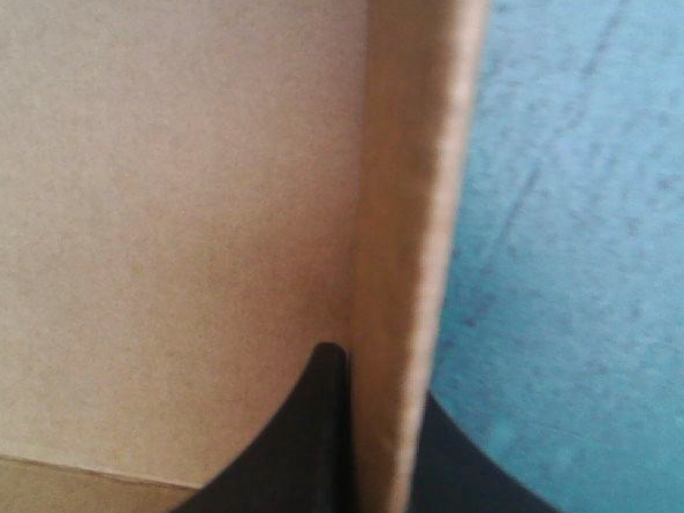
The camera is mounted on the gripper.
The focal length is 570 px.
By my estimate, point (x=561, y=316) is 0.178 m from the camera.
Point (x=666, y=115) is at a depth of 0.165 m.
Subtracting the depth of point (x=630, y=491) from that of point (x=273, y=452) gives -0.105 m.
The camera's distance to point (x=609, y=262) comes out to 0.174 m.
